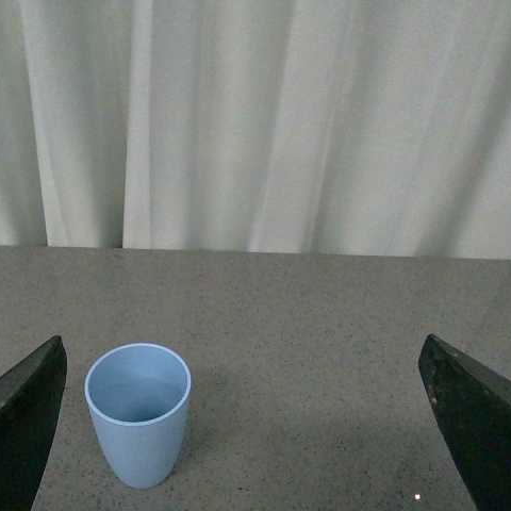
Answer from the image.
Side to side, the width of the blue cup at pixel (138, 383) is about 7.2 cm.
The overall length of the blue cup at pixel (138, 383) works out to 11.4 cm.
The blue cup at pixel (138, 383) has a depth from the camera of 36.4 cm.
